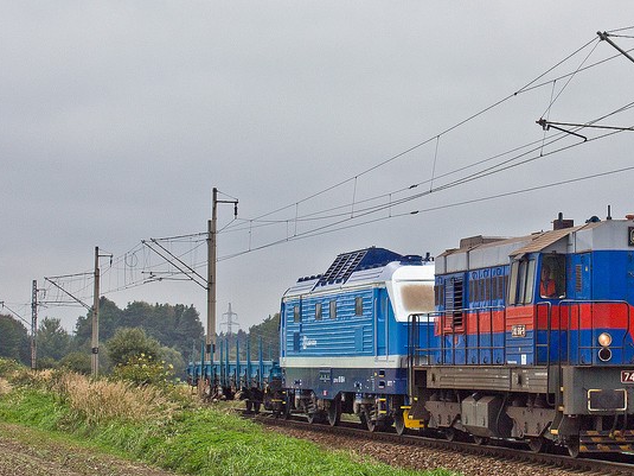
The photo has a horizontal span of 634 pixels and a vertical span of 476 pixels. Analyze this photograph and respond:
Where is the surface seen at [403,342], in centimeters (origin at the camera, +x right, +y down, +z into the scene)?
(201, 241, 2603)

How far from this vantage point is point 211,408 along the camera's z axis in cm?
2819

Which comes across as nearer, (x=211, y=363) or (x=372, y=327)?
(x=372, y=327)

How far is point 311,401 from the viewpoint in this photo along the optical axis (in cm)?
3272

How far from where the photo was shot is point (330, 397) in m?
30.5

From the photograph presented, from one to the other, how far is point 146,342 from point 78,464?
46701 millimetres

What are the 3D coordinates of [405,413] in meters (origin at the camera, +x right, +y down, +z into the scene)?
(2.06, 4.04, 26.02)

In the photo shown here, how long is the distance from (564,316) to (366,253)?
11205 mm

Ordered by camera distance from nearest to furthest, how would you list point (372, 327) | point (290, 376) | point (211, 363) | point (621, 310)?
point (621, 310) < point (372, 327) < point (290, 376) < point (211, 363)

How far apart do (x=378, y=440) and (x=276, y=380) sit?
10.2 m

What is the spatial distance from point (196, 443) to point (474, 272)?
21.3 ft

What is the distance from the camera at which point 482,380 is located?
21.5 m

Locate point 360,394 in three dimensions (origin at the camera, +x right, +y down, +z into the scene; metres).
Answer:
(1.12, 3.95, 28.62)

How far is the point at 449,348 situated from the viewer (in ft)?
78.2

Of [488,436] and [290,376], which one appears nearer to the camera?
[488,436]

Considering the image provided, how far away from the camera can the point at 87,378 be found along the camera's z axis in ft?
126

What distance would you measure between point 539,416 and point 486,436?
2.45 metres

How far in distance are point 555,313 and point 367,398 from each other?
9596mm

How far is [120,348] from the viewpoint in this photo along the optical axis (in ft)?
217

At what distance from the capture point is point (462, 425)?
22965 millimetres

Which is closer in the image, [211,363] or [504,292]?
[504,292]

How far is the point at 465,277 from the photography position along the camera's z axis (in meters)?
23.5

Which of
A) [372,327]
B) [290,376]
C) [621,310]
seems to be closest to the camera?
[621,310]
